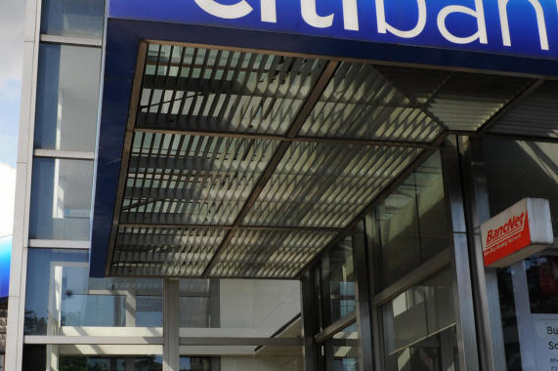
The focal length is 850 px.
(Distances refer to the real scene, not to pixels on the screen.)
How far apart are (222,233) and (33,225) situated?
420 cm

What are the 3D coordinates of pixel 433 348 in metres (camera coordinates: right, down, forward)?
(1.86, 1.96, 10.07)

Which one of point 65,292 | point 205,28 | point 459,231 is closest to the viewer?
point 205,28

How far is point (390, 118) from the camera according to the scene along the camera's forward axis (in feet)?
29.8

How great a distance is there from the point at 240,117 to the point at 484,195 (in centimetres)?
287

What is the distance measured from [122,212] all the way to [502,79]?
5902 mm

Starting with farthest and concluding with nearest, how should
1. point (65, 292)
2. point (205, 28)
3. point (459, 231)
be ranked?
point (65, 292)
point (459, 231)
point (205, 28)

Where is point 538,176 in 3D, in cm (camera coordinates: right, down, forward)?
(308, -10, 1004)

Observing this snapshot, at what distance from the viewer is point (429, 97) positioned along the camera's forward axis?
8494mm

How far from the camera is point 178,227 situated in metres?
12.5

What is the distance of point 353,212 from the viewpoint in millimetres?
12372

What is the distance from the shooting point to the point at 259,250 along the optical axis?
551 inches

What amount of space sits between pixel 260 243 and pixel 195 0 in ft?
23.6

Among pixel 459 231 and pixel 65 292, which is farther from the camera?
pixel 65 292

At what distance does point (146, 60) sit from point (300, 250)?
7.17 meters

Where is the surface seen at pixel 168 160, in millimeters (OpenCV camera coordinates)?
(-1306, -287, 10065)

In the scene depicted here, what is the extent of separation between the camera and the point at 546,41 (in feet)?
24.8

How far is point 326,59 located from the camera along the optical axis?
737 centimetres

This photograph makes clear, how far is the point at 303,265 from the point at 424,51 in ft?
27.2

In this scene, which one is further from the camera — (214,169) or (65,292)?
(65,292)

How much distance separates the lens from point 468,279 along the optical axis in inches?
360

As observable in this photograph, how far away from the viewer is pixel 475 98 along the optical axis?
8474mm
